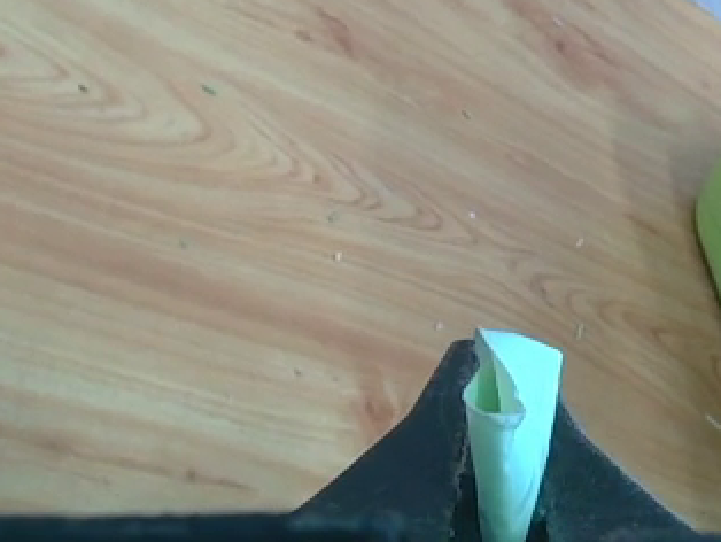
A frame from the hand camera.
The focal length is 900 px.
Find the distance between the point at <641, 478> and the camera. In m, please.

It's roughly 0.360 metres from the lens.

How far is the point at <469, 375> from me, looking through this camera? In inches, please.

I'd estimate 5.0 inches.

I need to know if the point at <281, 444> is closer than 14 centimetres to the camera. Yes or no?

no

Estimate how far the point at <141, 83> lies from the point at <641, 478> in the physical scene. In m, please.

Looks like 0.246 metres.

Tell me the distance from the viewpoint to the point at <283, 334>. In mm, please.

Looks like 306 millimetres.

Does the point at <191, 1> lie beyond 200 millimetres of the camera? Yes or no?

yes

